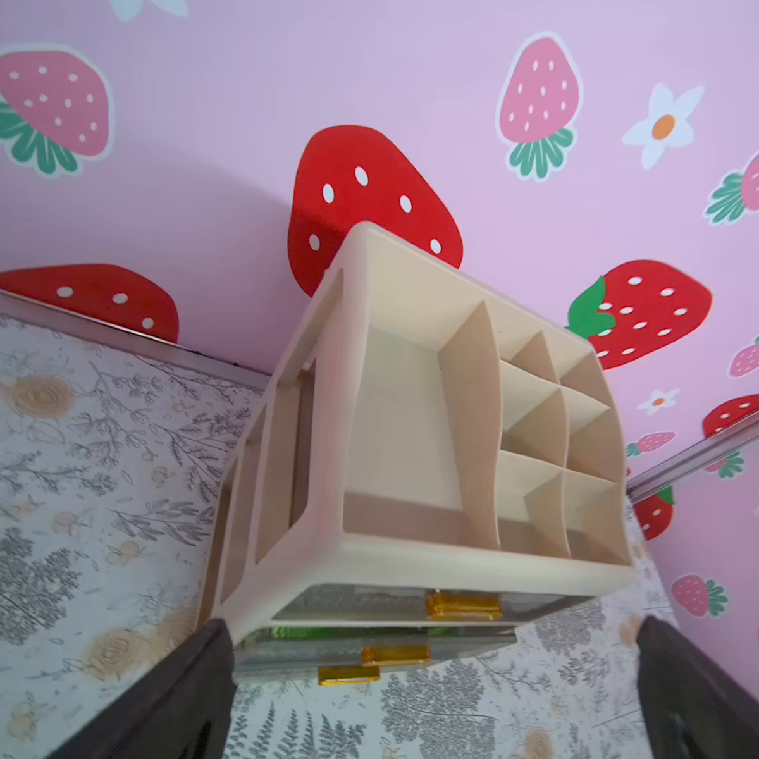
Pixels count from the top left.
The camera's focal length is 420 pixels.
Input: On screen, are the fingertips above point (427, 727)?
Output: Yes.
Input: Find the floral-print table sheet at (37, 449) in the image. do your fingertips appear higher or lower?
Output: Lower.
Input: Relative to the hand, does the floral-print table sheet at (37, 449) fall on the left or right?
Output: Left.
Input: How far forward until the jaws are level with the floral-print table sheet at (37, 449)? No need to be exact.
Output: Approximately 21 centimeters.
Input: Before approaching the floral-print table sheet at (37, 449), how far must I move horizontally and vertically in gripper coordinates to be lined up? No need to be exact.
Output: 31 centimeters to the left, 9 centimeters down.
